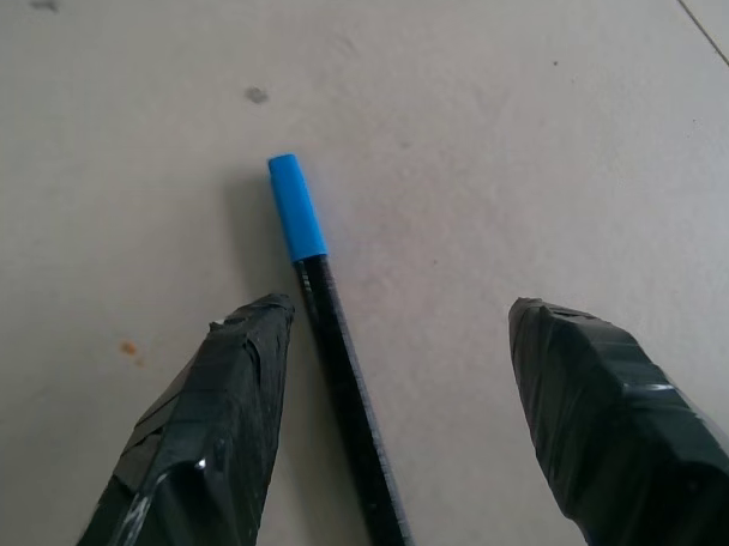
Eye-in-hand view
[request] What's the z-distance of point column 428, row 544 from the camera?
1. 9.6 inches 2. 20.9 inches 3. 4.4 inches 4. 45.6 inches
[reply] 3
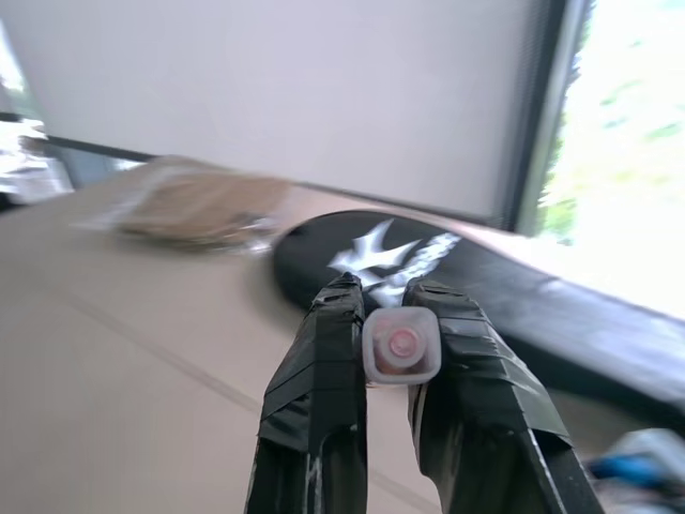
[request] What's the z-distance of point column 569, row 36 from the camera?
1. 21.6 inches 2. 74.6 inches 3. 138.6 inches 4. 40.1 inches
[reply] 1
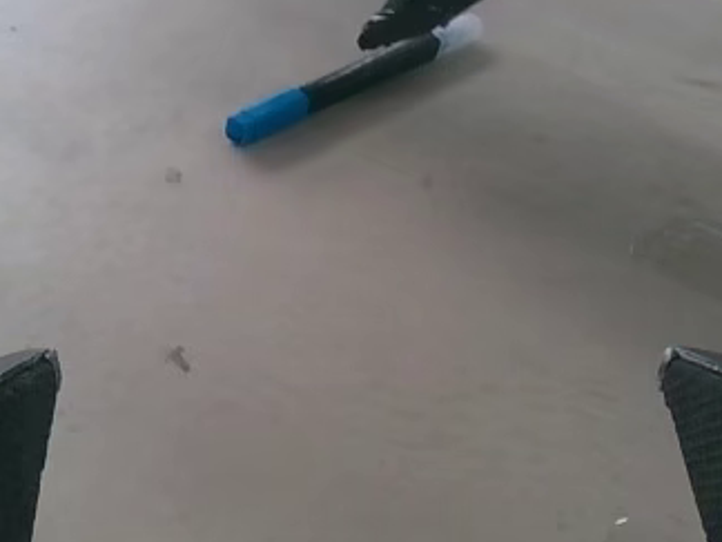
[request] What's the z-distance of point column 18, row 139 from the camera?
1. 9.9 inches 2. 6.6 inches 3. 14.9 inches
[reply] 1
